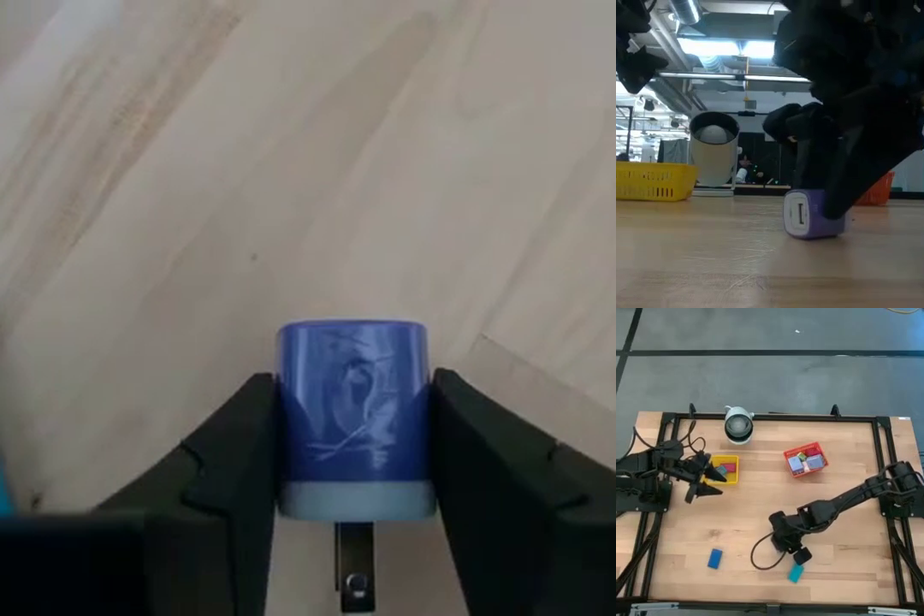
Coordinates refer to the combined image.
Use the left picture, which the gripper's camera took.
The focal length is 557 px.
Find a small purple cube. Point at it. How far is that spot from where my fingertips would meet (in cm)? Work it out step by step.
Where the fingertips would meet: at (359, 399), depth ≈ 10.9 cm
Small purple cube: at (351, 411), depth ≈ 9.1 cm
Forward = object depth - fingertip depth = 9.1 - 10.9 = -1.8 cm
Right of the fingertips ≈ -0.3 cm
Down from the fingertips ≈ -0.1 cm
Distance = √(forward² + right² + down²) = √((-1.8)² + (-0.3)² + (-0.1)²) = 1.8 cm
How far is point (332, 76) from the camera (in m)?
0.139
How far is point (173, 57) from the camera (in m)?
0.143
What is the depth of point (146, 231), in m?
0.133
